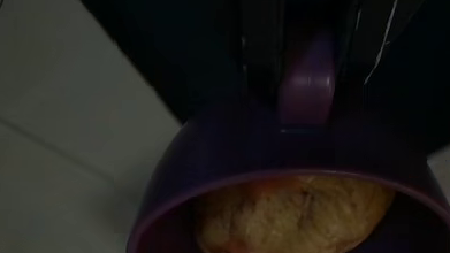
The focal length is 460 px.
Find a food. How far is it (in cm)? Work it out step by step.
Pixel: (267, 230)
Endpoints: (199, 243), (386, 209)
Apparent span = sqrt((386 - 199)^2 + (243 - 209)^2) = 190 px
True span: about 6.1 cm
Distance from the camera = focal length * true span / apparent span = 460 * 6.1 / 190 = 14.8 cm
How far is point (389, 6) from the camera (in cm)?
7.2
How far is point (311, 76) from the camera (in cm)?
8.3
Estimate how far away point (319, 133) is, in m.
0.10
